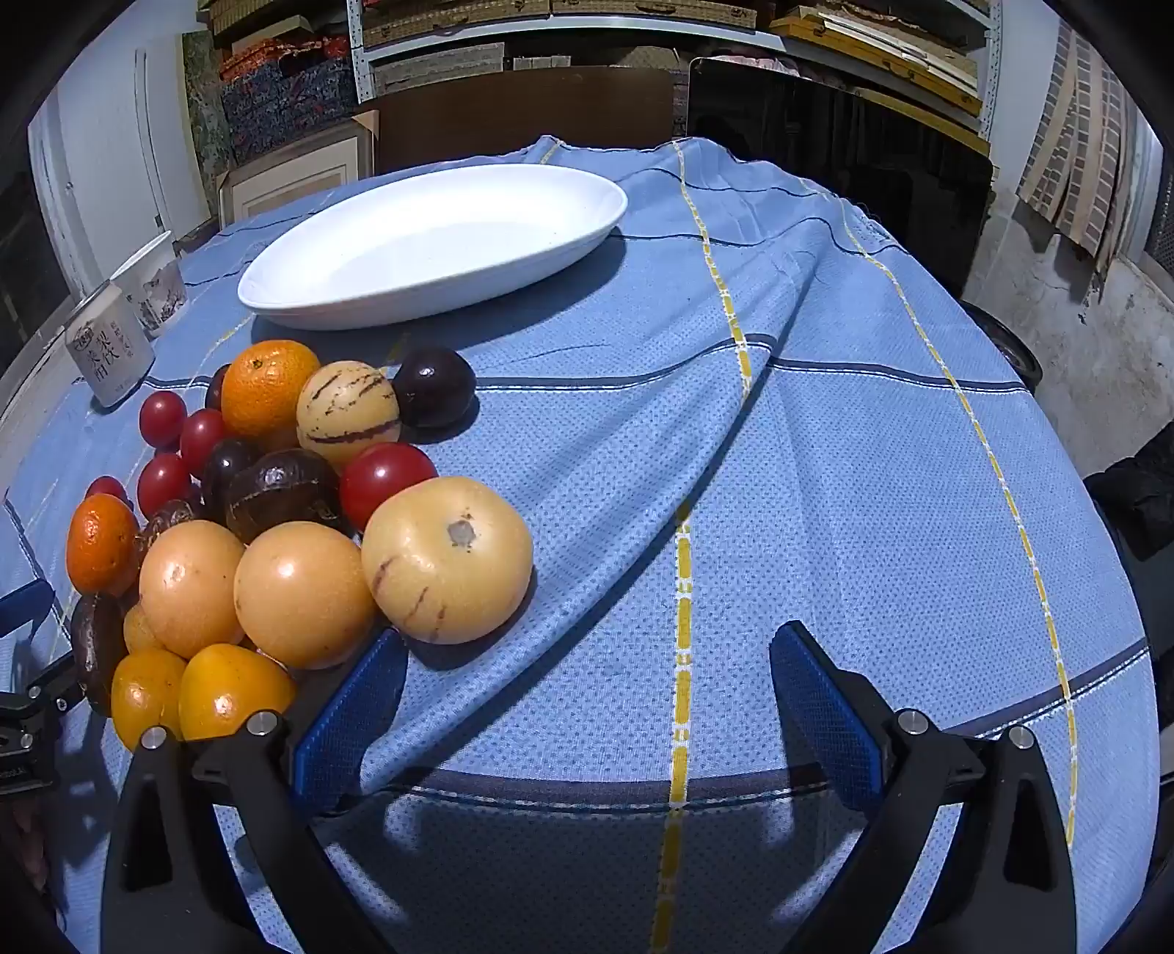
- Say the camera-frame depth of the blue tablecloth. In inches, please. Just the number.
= 6.5
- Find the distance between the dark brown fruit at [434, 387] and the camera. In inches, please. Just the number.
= 5.7
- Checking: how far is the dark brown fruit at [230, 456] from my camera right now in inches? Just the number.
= 4.7
